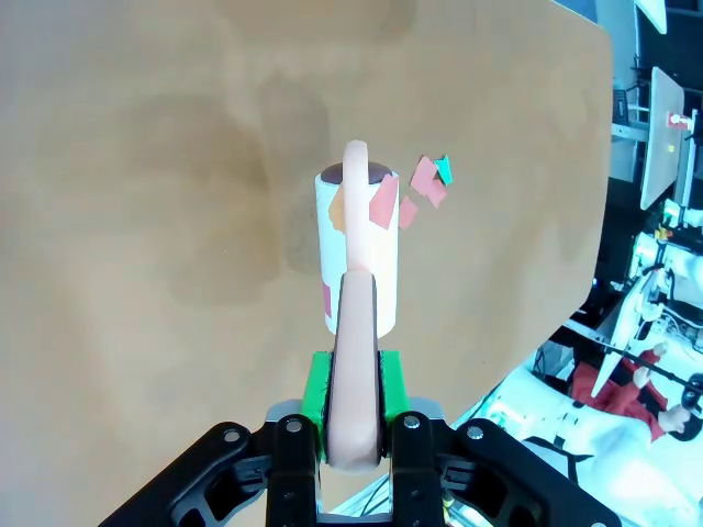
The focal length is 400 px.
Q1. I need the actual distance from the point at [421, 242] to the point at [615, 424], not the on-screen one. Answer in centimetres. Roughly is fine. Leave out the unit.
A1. 70

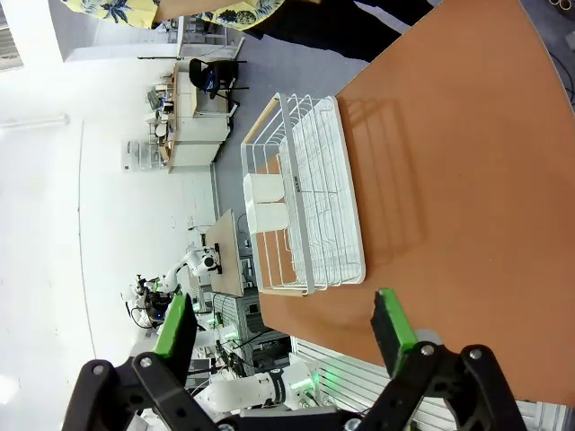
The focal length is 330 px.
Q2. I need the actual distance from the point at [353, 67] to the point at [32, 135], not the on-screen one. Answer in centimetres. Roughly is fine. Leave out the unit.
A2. 383

